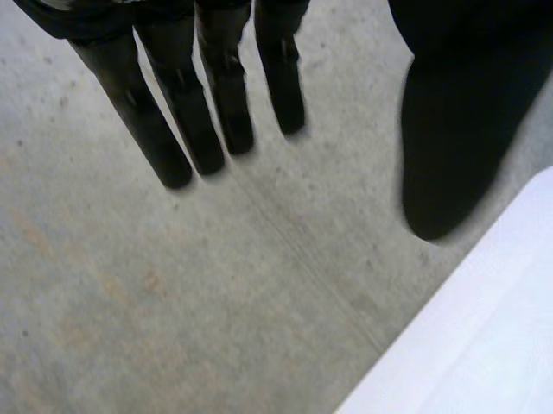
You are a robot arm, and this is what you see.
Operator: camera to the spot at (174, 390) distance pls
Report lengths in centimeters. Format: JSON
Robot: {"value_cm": 57.6}
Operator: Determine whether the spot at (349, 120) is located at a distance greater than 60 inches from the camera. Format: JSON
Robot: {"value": false}
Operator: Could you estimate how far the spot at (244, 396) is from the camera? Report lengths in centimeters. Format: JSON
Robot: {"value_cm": 60.3}
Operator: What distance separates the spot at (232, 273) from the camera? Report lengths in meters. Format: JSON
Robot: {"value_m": 0.640}
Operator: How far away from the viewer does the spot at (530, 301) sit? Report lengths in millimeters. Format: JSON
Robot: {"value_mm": 524}
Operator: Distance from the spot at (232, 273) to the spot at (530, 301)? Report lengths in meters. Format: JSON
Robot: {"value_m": 0.494}
